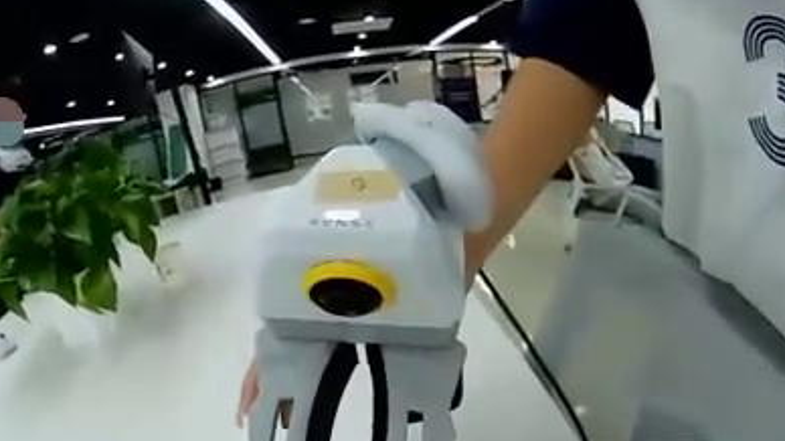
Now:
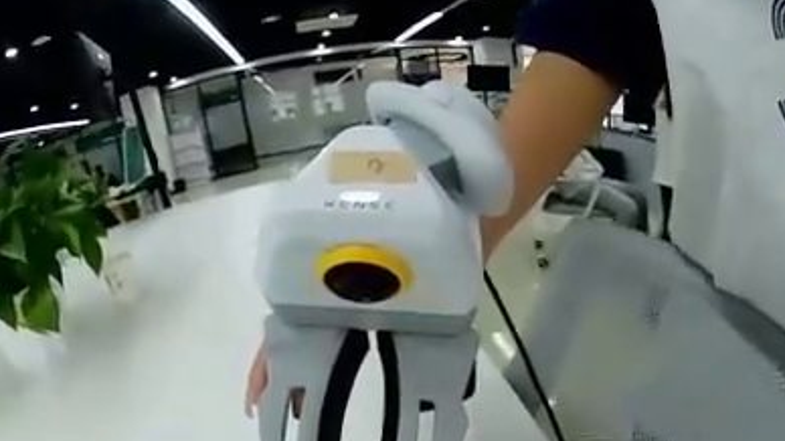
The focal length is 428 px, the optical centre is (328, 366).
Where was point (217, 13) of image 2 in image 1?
[254, 14]
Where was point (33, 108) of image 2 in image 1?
[70, 103]
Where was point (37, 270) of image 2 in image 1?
[98, 252]
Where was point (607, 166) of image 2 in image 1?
[637, 174]
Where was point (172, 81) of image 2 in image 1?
[209, 81]
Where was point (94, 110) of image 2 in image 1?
[133, 107]
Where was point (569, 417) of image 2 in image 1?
[583, 401]
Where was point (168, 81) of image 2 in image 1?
[205, 80]
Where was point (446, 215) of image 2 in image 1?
moved
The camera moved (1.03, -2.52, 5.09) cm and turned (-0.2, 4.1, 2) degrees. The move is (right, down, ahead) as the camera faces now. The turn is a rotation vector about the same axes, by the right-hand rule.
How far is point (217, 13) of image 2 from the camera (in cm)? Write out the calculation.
Same point in image 1: (254, 14)
Lens distortion: too large to triangulate
Depth ≈ 338.8 cm
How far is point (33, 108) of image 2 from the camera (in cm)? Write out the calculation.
Same point in image 1: (70, 103)
Lens distortion: too large to triangulate
Depth ≈ 341.5 cm
